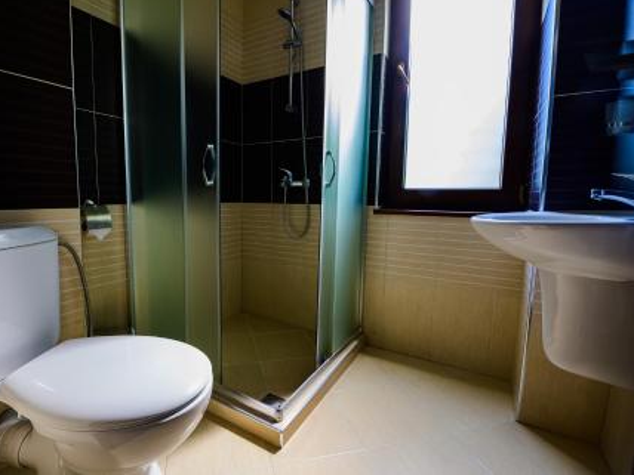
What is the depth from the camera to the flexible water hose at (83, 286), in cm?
118.9
